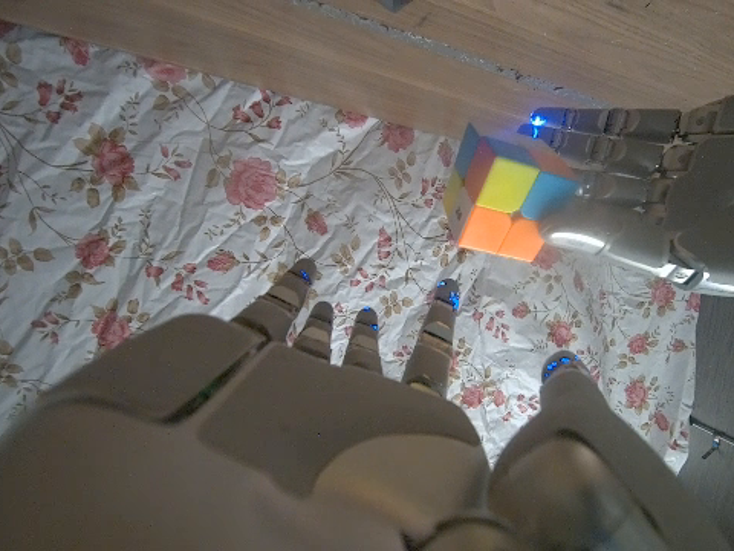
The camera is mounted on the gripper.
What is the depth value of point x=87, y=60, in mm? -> Roughly 528 mm from the viewpoint.
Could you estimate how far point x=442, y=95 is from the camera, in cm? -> That's 47.8 cm.
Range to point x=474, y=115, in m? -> 0.522 m from the camera.
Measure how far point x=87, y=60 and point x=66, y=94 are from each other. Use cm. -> Best guess: 5.2 cm.
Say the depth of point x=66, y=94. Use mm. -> 530 mm, roughly.
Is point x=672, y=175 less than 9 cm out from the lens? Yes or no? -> No
